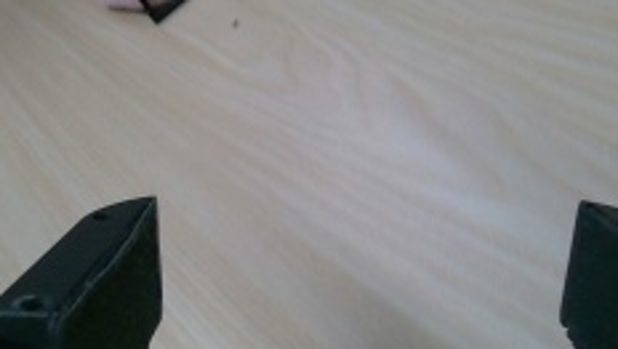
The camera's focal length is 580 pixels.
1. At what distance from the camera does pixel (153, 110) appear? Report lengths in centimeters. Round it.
around 25 cm
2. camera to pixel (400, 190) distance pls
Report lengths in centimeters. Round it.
around 19 cm
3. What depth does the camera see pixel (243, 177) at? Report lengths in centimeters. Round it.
around 22 cm
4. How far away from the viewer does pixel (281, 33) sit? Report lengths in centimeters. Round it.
around 26 cm
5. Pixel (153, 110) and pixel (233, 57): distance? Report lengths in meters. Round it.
around 0.04 m
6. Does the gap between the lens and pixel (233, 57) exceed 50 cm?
no
